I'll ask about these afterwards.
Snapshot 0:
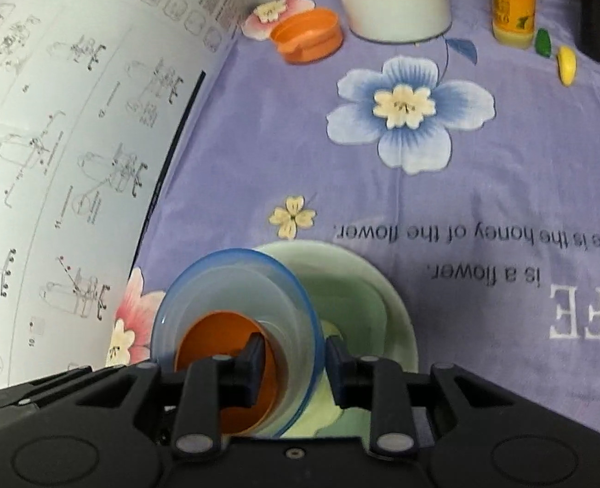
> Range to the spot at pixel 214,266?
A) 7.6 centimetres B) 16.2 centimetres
B)
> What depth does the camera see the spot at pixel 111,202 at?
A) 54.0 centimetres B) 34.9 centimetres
B)
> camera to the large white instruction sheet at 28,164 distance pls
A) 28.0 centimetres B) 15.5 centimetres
A)
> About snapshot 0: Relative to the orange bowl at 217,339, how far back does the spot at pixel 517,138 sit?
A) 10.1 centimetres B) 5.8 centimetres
A)
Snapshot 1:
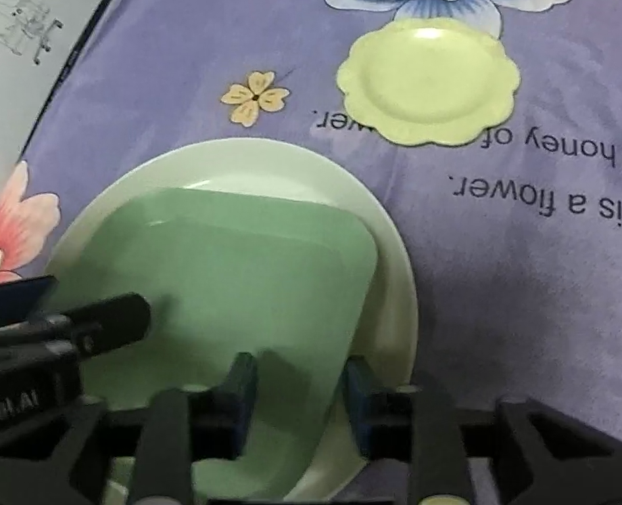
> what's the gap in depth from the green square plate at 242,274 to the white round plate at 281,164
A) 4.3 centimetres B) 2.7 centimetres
A)
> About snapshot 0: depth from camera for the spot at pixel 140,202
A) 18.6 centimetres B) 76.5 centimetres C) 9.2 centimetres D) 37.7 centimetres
D)
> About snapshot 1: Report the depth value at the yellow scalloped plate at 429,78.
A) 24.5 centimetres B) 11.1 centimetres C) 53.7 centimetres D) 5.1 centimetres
A)
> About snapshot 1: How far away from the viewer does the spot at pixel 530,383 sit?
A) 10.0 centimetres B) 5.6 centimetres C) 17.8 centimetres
C)
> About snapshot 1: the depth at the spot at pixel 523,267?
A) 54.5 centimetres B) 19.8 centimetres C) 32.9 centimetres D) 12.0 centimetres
B)
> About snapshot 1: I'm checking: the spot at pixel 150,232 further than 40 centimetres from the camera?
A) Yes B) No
B)
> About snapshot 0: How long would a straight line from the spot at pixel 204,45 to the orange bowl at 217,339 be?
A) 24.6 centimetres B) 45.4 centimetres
B)
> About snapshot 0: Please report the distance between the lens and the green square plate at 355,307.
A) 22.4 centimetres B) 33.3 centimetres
A)
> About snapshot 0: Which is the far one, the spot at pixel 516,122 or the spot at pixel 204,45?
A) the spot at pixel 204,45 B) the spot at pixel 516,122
A)
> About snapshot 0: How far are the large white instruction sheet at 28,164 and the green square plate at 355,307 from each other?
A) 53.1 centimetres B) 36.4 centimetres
B)
